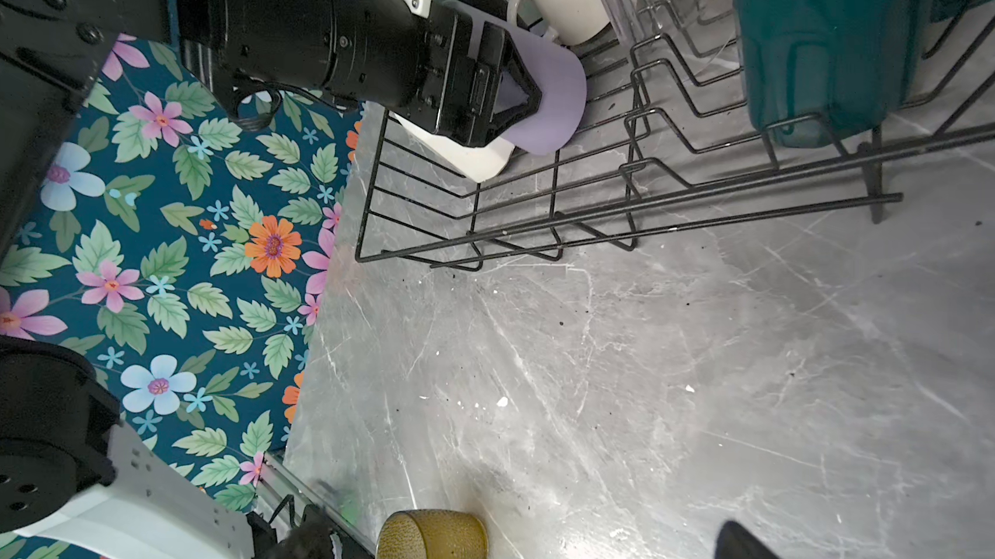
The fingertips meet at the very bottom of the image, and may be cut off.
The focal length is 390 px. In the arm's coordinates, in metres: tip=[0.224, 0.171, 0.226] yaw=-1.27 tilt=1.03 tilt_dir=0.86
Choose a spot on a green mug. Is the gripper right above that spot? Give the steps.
Green mug: pixel (830, 36)
Going straight down, the gripper lands at: (738, 493)
Offset right in the picture ≈ 0.095 m
Offset up in the picture ≈ 0.180 m
Picture right, in the arm's axes = (cos(yaw), sin(yaw)) = (cos(-1.27), sin(-1.27)) = (0.296, -0.955)
Picture up, in the arm's axes = (-sin(yaw), cos(yaw)) = (0.955, 0.296)
Move = offset right · picture right + offset up · picture up = 0.095 · (0.296, -0.955) + 0.180 · (0.955, 0.296) = (0.200, -0.037) m
Goal = tip + move = (0.224, 0.171) + (0.200, -0.037) = (0.424, 0.134) m
Length of the move = √(0.200² + (-0.037)²) = 0.203 m
Lined up (within 0.02 m)? 0.203 ≥ 0.02, so no
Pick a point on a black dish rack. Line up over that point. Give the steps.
Black dish rack: pixel (632, 182)
Going straight down, the gripper lands at: (738, 493)
Offset right in the picture ≈ -0.030 m
Offset up in the picture ≈ 0.217 m
Picture right, in the arm's axes = (cos(yaw), sin(yaw)) = (cos(-1.27), sin(-1.27)) = (0.296, -0.955)
Picture up, in the arm's axes = (-sin(yaw), cos(yaw)) = (0.955, 0.296)
Move = offset right · picture right + offset up · picture up = -0.030 · (0.296, -0.955) + 0.217 · (0.955, 0.296) = (0.198, 0.093) m
Goal = tip + move = (0.224, 0.171) + (0.198, 0.093) = (0.422, 0.264) m
Length of the move = √(0.198² + 0.093²) = 0.219 m
Lined up already (within 0.02 m)? 0.219 ≥ 0.02, so no
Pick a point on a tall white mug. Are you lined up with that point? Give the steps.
Tall white mug: pixel (569, 4)
Going straight down, the gripper lands at: (738, 493)
Offset right in the picture ≈ -0.045 m
Offset up in the picture ≈ 0.365 m
Picture right, in the arm's axes = (cos(yaw), sin(yaw)) = (cos(-1.27), sin(-1.27)) = (0.296, -0.955)
Picture up, in the arm's axes = (-sin(yaw), cos(yaw)) = (0.955, 0.296)
Move = offset right · picture right + offset up · picture up = -0.045 · (0.296, -0.955) + 0.365 · (0.955, 0.296) = (0.335, 0.151) m
Goal = tip + move = (0.224, 0.171) + (0.335, 0.151) = (0.559, 0.322) m
Length of the move = √(0.335² + 0.151²) = 0.367 m
Lined up (within 0.02 m)? 0.367 ≥ 0.02, so no
